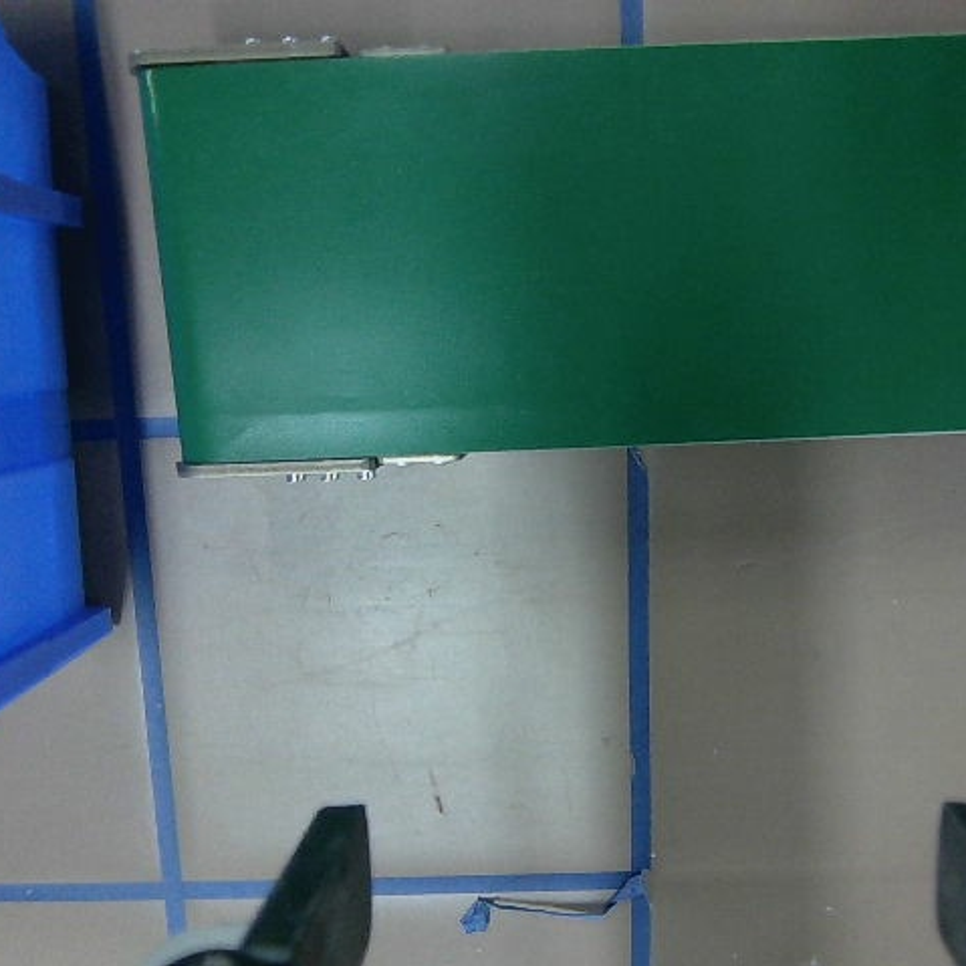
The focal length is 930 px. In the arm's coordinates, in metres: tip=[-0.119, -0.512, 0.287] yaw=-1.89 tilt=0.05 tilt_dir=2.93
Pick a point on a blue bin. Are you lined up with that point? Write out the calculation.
Blue bin: pixel (13, 616)
Spot straight below the gripper: (613, 512)
Offset right in the picture ≈ -0.248 m
Offset up in the picture ≈ -0.029 m
Picture right, in the arm's axes = (cos(yaw), sin(yaw)) = (cos(-1.89), sin(-1.89)) = (-0.314, -0.949)
Picture up, in the arm's axes = (-sin(yaw), cos(yaw)) = (0.949, -0.314)
Move = offset right * picture right + offset up * picture up = -0.248 * (-0.314, -0.949) + (-0.029) * (0.949, -0.314) = (0.050, 0.244) m
New position = tip + move = (-0.119, -0.512) + (0.050, 0.244) = (-0.069, -0.268) m
Distance to move = sqrt(0.050^2 + 0.244^2) = 0.249 m
Lined up (within 0.02 m)? 0.249 >= 0.02, so no
